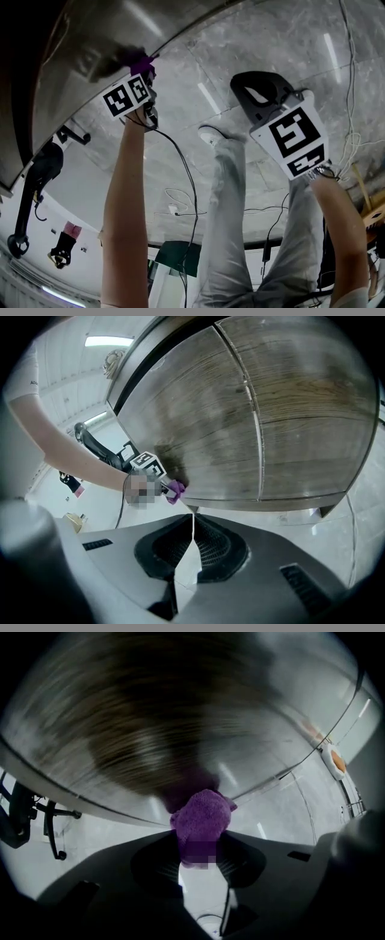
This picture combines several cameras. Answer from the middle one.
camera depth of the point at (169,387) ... 0.15 m
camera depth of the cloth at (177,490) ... 0.35 m
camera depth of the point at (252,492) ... 0.25 m
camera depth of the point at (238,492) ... 0.28 m
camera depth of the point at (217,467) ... 0.24 m
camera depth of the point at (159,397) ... 0.17 m
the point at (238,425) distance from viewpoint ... 0.15 m
